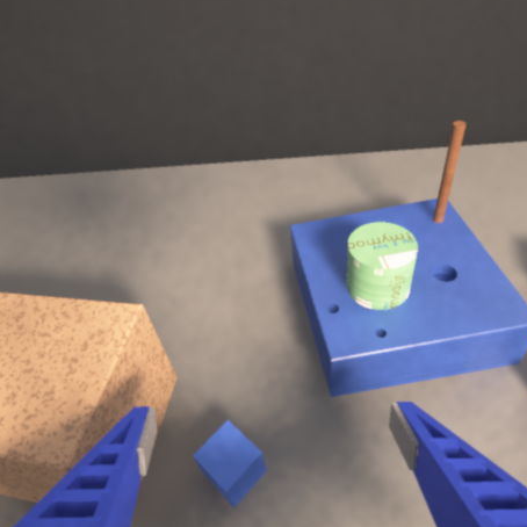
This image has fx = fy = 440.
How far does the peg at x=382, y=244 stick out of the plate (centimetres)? 3 centimetres
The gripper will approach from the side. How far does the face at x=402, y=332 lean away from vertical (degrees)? 90 degrees
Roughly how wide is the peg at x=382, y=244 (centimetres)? 3 centimetres
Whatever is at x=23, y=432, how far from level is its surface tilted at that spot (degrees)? 0 degrees
